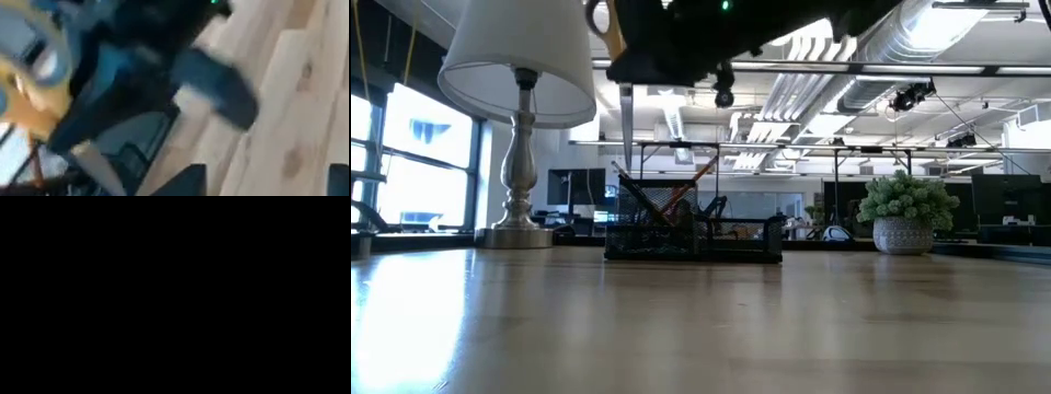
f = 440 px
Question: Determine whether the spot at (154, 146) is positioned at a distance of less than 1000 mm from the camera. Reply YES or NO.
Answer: YES

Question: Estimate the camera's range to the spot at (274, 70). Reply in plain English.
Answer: Somewhere near 521 mm.

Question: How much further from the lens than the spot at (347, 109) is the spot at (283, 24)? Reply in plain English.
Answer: Around 133 mm deeper.

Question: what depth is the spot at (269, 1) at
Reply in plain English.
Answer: It's about 619 mm away.

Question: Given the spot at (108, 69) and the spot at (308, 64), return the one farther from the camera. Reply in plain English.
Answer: The spot at (308, 64) lies farther out.

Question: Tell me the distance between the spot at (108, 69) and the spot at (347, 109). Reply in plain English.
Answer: approx 282 mm

